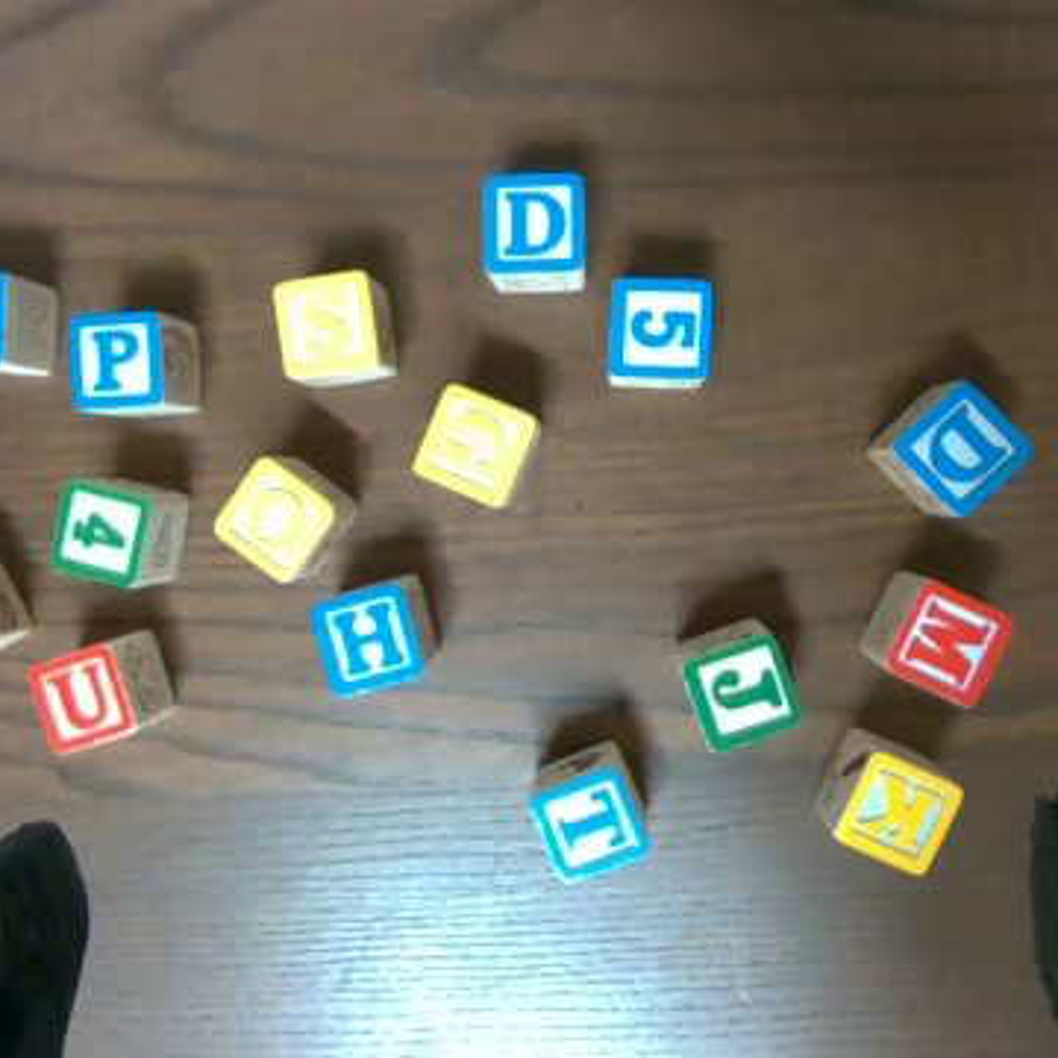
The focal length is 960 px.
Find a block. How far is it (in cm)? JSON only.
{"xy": [947, 454], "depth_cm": 28.2}
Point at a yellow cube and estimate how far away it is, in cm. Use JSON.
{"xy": [477, 442], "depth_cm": 29.5}
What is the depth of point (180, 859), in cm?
33.9
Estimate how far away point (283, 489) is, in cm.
29.9
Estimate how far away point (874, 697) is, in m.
0.317
